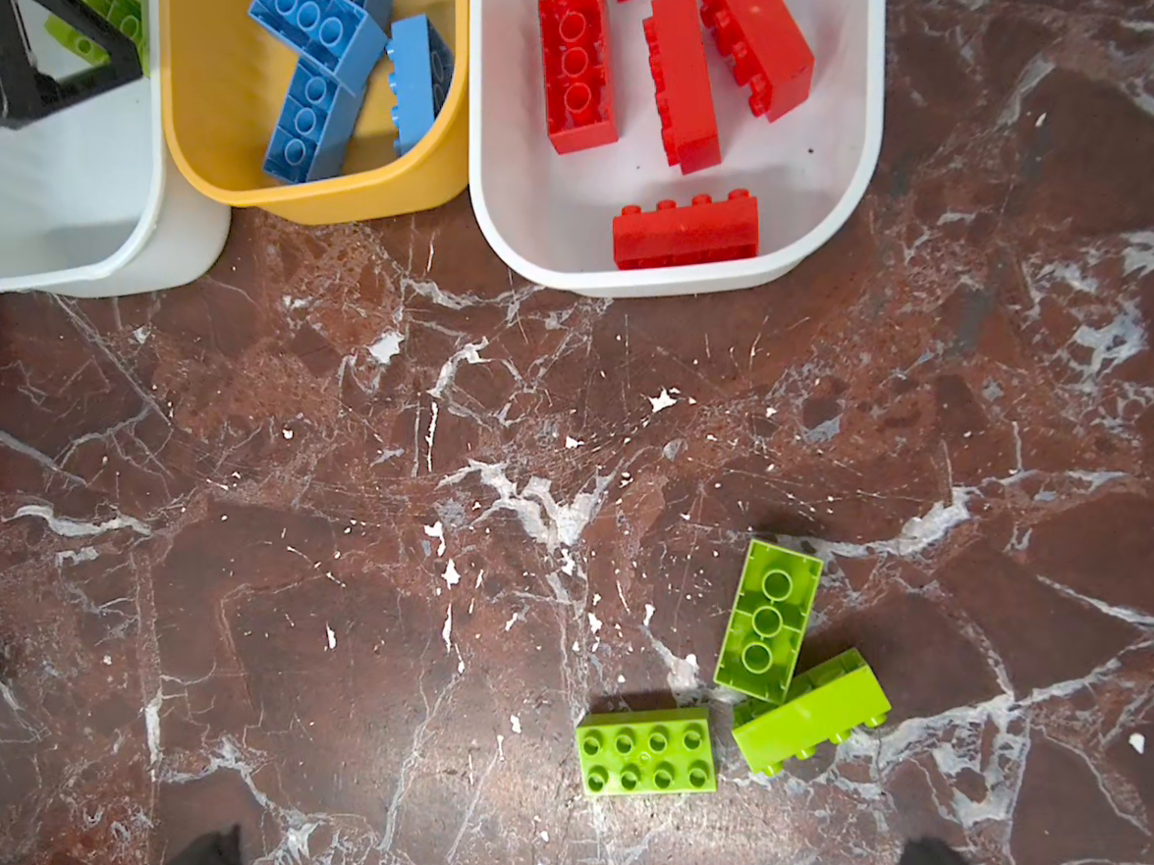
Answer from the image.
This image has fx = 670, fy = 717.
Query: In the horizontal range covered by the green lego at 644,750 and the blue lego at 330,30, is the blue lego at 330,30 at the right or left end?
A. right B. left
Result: B. left
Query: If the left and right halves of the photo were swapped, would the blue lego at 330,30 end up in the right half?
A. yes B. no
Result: A. yes
